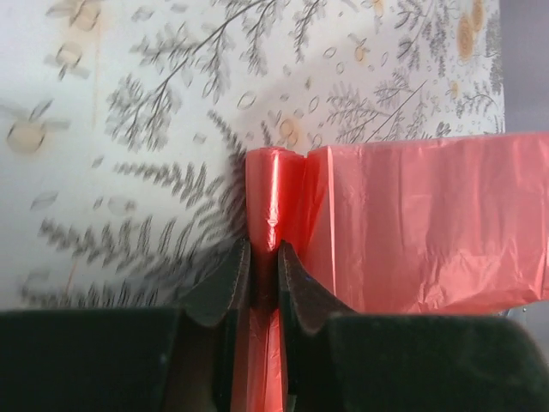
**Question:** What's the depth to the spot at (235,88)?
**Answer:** In this image, the depth of the spot at (235,88) is roughly 5.6in.

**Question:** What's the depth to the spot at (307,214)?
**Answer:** In this image, the depth of the spot at (307,214) is roughly 6.1in.

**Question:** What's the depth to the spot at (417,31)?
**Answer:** In this image, the depth of the spot at (417,31) is roughly 9.6in.

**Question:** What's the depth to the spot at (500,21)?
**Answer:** In this image, the depth of the spot at (500,21) is roughly 14.5in.

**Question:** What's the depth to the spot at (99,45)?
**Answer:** In this image, the depth of the spot at (99,45) is roughly 4.2in.

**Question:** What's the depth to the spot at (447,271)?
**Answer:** In this image, the depth of the spot at (447,271) is roughly 6.6in.

